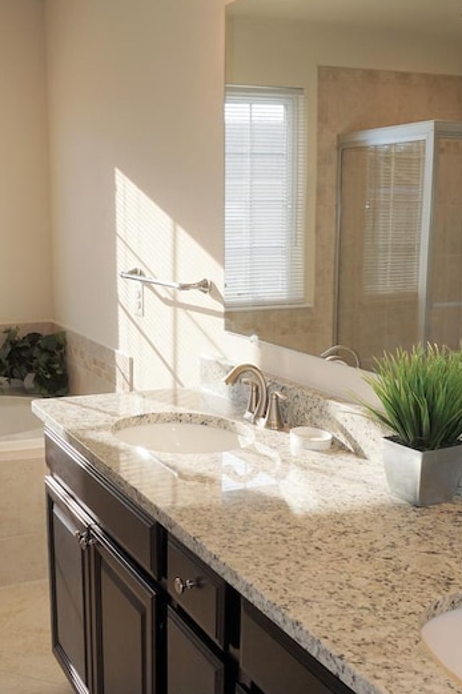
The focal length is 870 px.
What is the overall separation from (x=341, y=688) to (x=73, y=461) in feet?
4.08

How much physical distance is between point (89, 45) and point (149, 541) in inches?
106

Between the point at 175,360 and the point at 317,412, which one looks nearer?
the point at 317,412

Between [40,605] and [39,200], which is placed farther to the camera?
[39,200]

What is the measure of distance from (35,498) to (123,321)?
32.0 inches

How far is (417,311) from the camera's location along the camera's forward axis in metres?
1.86

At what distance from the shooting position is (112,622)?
78.2 inches

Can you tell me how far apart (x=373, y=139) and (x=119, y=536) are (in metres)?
1.04

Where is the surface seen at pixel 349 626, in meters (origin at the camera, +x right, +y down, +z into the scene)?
(0.16, 0.37, 1.15)

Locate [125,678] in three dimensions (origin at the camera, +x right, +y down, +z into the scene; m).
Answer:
(-0.24, 0.75, 1.93)

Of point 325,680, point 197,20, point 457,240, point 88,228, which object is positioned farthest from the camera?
point 88,228

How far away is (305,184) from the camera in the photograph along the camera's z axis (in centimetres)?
224

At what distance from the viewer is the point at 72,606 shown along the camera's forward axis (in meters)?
2.33

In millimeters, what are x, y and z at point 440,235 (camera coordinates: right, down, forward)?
(415, -220, 1788)

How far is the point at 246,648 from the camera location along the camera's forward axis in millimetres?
1357

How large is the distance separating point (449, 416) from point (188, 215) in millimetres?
1485

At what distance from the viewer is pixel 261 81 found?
2.41 metres

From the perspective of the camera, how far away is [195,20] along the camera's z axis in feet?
9.12

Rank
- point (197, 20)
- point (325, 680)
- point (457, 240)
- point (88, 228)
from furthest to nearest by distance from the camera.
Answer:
point (88, 228) → point (197, 20) → point (457, 240) → point (325, 680)

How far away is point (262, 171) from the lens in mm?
2430

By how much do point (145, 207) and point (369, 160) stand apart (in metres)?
1.40

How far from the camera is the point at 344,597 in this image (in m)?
1.24

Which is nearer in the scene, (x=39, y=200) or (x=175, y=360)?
(x=175, y=360)
